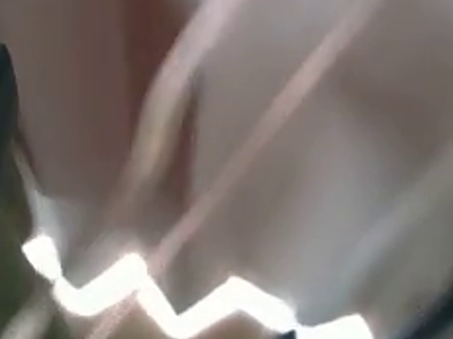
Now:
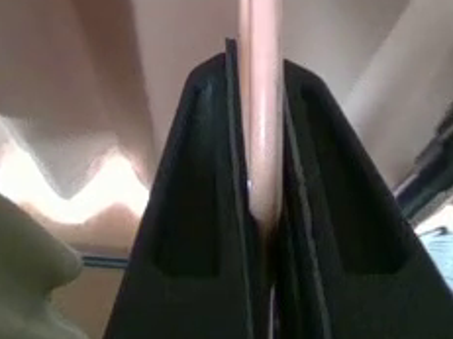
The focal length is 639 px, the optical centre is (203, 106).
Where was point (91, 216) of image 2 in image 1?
[101, 311]
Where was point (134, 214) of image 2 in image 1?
[155, 322]
